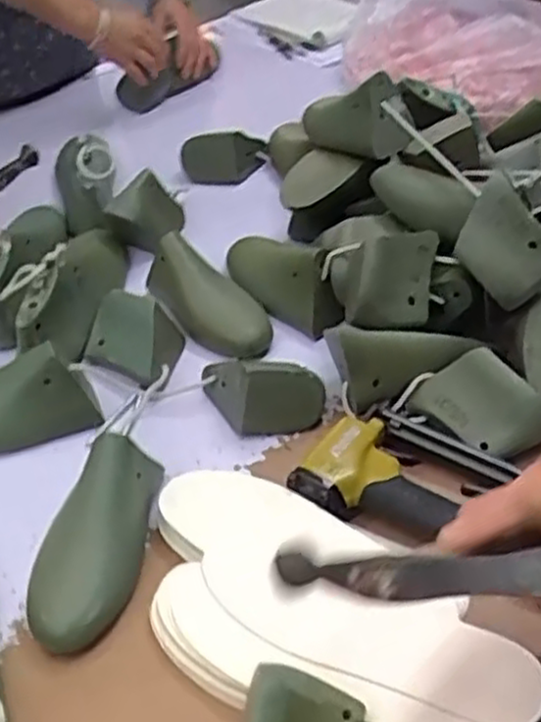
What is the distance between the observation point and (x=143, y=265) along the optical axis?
0.91 metres

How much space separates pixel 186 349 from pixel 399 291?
235 millimetres

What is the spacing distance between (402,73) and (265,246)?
1.437ft

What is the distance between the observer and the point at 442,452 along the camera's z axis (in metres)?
0.68

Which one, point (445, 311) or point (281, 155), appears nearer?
point (445, 311)

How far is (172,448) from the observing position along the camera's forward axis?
2.334 feet

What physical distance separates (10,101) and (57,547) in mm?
895

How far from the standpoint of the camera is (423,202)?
0.80m

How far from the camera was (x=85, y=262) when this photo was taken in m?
0.84

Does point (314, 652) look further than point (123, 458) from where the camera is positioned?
No

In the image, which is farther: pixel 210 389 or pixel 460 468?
pixel 210 389

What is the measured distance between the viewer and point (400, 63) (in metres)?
1.15

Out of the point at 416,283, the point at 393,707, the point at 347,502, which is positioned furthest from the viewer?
the point at 416,283

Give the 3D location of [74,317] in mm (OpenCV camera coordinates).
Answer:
(-206, -46, 811)

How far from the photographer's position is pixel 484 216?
69.8 cm

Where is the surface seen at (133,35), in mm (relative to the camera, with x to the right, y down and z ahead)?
(-196, -463, 1114)

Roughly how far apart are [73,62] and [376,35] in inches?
19.05

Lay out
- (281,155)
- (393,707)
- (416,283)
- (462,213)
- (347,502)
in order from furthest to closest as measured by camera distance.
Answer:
(281,155), (462,213), (416,283), (347,502), (393,707)

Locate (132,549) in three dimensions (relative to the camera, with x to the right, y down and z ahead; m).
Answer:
(-0.112, 0.154, 0.621)

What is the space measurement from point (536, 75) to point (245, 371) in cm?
70.9

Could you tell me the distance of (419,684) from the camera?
1.683 ft

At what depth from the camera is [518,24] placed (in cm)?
112.2

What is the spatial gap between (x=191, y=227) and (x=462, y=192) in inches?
14.11
